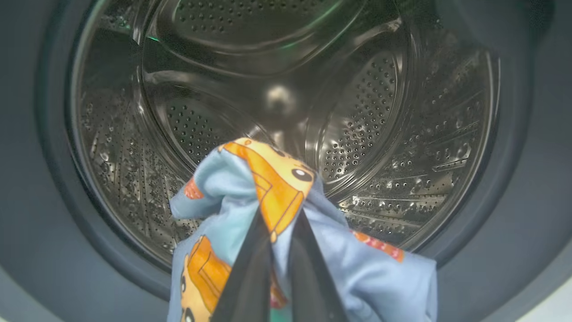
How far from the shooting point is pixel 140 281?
183mm

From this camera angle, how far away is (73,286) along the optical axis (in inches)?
5.11

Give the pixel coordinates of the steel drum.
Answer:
(380, 112)

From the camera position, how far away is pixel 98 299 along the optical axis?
0.141 m

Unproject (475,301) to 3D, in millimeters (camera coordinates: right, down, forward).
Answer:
(127, 97, 140)

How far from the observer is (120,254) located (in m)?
0.181

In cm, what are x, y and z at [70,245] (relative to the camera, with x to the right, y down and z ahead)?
(-14.2, 5.9, 13.9)

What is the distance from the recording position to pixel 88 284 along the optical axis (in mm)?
140

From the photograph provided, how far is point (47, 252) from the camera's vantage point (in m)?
0.120

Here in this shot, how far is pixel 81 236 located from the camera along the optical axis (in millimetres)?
151

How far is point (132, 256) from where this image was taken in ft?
0.624

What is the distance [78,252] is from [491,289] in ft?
0.899

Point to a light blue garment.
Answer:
[223, 187]
